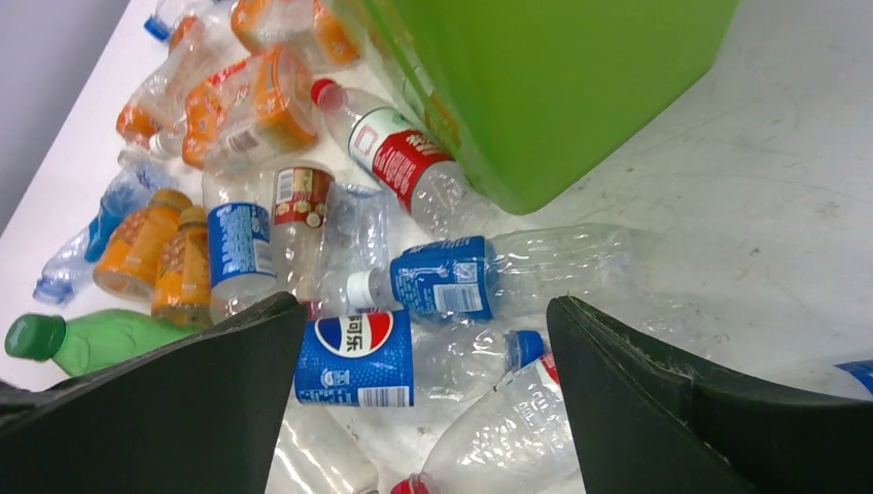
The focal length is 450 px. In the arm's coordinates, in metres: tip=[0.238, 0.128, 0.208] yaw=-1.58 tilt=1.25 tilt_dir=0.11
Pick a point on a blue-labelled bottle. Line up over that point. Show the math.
Blue-labelled bottle: at (480, 277)
Spot straight below the gripper: (515, 359)
Error right in the picture: about -0.015 m
Error up in the picture: about 0.052 m
Picture right, in the arm's axes = (cos(yaw), sin(yaw)) = (cos(-1.58), sin(-1.58)) = (-0.009, -1.000)
Picture up, in the arm's axes = (-sin(yaw), cos(yaw)) = (1.000, -0.009)
Move = error right * picture right + error up * picture up = -0.015 * (-0.009, -1.000) + 0.052 * (1.000, -0.009) = (0.052, 0.015) m
New position = tip + move = (0.238, 0.128) + (0.052, 0.015) = (0.290, 0.143) m
Length of the move = sqrt(0.052^2 + 0.015^2) = 0.054 m
Already lined up (within 0.02 m)? 0.054 >= 0.02, so no
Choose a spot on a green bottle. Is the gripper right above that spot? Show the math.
Green bottle: at (89, 342)
Spot straight below the gripper: (515, 359)
Error right in the picture: about -0.286 m
Error up in the picture: about 0.011 m
Picture right, in the arm's axes = (cos(yaw), sin(yaw)) = (cos(-1.58), sin(-1.58)) = (-0.009, -1.000)
Picture up, in the arm's axes = (-sin(yaw), cos(yaw)) = (1.000, -0.009)
Move = error right * picture right + error up * picture up = -0.286 * (-0.009, -1.000) + 0.011 * (1.000, -0.009) = (0.014, 0.286) m
New position = tip + move = (0.238, 0.128) + (0.014, 0.286) = (0.252, 0.414) m
Length of the move = sqrt(0.014^2 + 0.286^2) = 0.286 m
Lined up (within 0.02 m)? 0.286 >= 0.02, so no
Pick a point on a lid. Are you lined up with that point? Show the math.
Lid: at (37, 331)
Spot straight below the gripper: (515, 359)
Error right in the picture: about -0.291 m
Error up in the picture: about 0.014 m
Picture right, in the arm's axes = (cos(yaw), sin(yaw)) = (cos(-1.58), sin(-1.58)) = (-0.009, -1.000)
Picture up, in the arm's axes = (-sin(yaw), cos(yaw)) = (1.000, -0.009)
Move = error right * picture right + error up * picture up = -0.291 * (-0.009, -1.000) + 0.014 * (1.000, -0.009) = (0.017, 0.291) m
New position = tip + move = (0.238, 0.128) + (0.017, 0.291) = (0.255, 0.419) m
Length of the move = sqrt(0.017^2 + 0.291^2) = 0.291 m
Lined up (within 0.02 m)? 0.291 >= 0.02, so no
